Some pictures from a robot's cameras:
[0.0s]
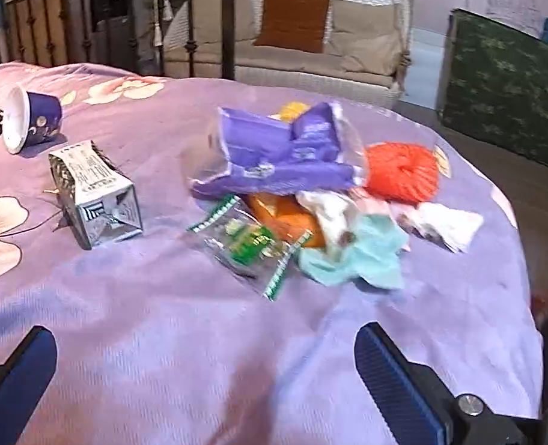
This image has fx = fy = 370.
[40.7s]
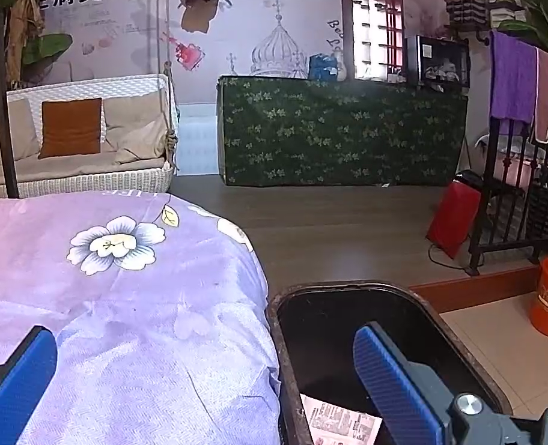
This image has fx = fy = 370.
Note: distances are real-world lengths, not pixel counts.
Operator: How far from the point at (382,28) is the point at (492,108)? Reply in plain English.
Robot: I'd say 1.826 m.
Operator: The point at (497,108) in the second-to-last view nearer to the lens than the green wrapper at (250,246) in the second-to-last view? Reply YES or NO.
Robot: NO
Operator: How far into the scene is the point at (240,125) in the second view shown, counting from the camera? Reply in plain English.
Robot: Estimated at 2.364 m.
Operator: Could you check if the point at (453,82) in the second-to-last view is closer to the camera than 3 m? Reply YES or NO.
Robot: YES
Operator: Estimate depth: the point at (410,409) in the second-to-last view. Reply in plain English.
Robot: 0.081 m from the camera.
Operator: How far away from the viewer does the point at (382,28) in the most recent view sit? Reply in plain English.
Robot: That's 2.624 m.
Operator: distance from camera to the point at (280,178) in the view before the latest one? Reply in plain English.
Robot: 0.291 m, roughly.
